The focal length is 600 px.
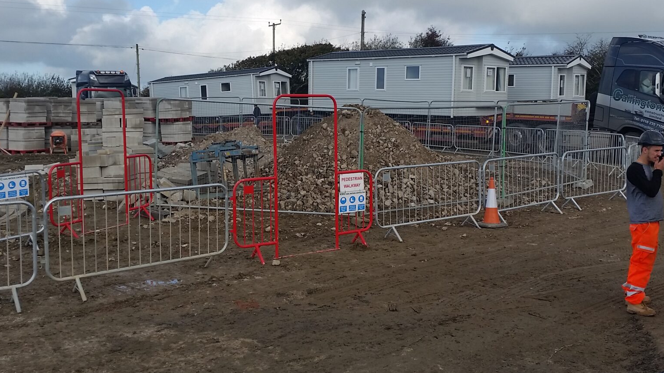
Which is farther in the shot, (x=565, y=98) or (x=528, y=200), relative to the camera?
(x=565, y=98)

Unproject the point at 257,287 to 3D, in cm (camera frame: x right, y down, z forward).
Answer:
(-91, 123, 739)

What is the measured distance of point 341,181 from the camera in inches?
345

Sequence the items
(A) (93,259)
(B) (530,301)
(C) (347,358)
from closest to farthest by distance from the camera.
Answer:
1. (C) (347,358)
2. (B) (530,301)
3. (A) (93,259)

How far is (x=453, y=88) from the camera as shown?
2692 centimetres

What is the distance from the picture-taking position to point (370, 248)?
30.1 ft

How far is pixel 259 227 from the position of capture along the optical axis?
409 inches

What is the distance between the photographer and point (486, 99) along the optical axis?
93.0 feet

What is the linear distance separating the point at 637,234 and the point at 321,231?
5.46 metres

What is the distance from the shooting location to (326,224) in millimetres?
10858

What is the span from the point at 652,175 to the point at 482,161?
10860 mm

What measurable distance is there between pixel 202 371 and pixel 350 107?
9277mm

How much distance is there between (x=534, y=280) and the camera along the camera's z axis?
24.7ft

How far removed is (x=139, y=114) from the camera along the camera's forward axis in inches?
581

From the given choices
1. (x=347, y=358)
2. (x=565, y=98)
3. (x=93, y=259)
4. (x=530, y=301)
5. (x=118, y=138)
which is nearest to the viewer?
(x=347, y=358)

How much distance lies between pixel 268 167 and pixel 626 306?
9607 millimetres

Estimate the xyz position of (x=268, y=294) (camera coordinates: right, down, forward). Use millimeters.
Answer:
(-745, 1271, 7120)

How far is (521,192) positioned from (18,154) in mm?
18305

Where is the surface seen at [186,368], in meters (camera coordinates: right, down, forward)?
(-1.23, 1.54, 5.14)

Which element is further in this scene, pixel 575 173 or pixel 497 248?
pixel 575 173

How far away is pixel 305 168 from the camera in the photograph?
13.1 m

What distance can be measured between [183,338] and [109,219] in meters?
5.77

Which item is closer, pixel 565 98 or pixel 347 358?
pixel 347 358
